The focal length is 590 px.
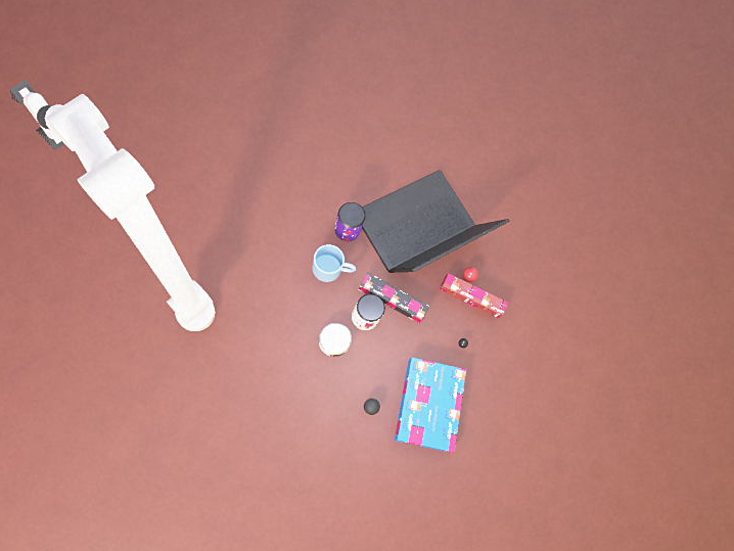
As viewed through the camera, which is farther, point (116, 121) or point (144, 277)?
point (116, 121)

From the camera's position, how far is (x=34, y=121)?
163.5cm

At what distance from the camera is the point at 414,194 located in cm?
172.5

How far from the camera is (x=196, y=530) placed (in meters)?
1.393

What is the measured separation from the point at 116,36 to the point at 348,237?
3.016 feet

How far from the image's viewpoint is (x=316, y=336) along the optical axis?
1.571m

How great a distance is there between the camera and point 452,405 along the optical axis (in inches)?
60.18

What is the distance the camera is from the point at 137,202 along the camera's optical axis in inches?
36.41

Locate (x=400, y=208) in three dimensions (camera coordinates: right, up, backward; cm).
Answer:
(9.6, 19.4, -170.5)

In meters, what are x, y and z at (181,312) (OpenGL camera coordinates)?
(-0.435, -0.087, -1.390)

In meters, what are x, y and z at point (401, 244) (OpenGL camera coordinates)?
(0.097, 0.086, -1.671)

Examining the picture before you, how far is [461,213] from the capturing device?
172.8cm

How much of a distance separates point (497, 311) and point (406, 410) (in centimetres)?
37.5

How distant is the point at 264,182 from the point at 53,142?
1.886ft

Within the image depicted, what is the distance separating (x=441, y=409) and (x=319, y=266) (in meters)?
0.501

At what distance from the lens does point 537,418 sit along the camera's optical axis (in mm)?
1593

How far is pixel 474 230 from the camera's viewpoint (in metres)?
1.619

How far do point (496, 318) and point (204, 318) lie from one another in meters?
0.790

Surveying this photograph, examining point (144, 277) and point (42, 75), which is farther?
point (42, 75)

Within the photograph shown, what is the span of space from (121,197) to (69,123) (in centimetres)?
28.8

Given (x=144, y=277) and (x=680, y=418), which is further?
(x=680, y=418)
